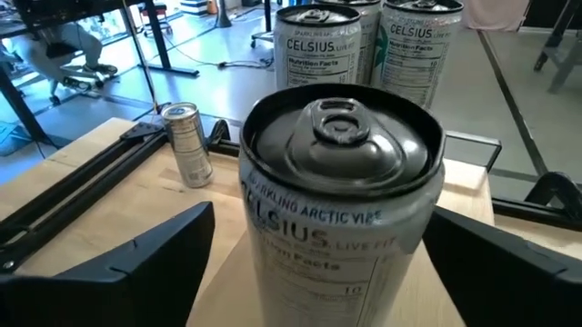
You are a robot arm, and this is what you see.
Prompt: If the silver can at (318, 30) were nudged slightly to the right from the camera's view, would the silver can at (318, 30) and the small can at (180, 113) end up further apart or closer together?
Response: further apart

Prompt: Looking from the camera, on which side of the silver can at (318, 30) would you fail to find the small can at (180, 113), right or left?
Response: right

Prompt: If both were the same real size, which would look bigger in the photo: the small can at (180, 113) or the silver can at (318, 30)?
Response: the silver can

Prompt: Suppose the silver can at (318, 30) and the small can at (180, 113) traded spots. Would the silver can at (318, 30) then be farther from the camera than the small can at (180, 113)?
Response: yes

